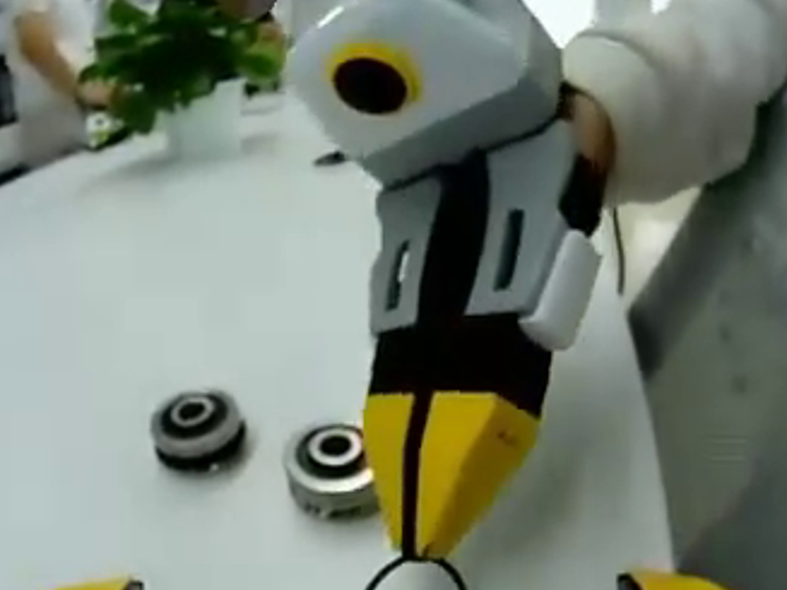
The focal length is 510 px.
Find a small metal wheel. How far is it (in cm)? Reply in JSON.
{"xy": [328, 475], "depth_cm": 18.3}
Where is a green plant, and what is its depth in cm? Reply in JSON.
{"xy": [174, 54], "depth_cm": 64.6}
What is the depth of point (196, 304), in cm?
33.9
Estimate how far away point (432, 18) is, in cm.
12.1
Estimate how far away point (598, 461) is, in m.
0.204
